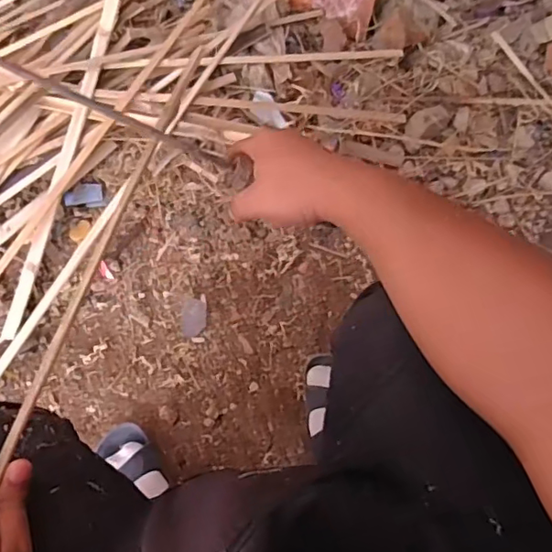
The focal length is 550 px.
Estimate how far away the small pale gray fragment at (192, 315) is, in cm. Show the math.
Edges: (193, 298), (193, 337)
Actual size ~ 6.2 cm
Size in the image = 337 - 298 = 39 px
Depth = focal length * actual size / size in the image = 550 * 6.2 / 39 = 87.4 cm
